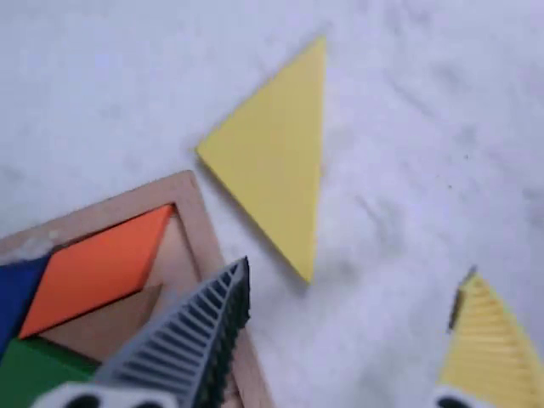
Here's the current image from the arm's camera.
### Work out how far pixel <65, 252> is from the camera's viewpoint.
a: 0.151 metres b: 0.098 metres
a

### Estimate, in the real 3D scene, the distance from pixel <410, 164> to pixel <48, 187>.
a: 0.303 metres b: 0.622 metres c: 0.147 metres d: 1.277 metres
c

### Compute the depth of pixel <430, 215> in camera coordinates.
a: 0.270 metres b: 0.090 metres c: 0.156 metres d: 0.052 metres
c

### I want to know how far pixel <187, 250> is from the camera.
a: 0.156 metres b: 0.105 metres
a

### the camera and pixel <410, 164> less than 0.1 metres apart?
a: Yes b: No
b

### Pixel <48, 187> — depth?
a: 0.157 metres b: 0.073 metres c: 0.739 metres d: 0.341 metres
a

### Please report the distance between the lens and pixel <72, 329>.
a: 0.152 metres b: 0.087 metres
a

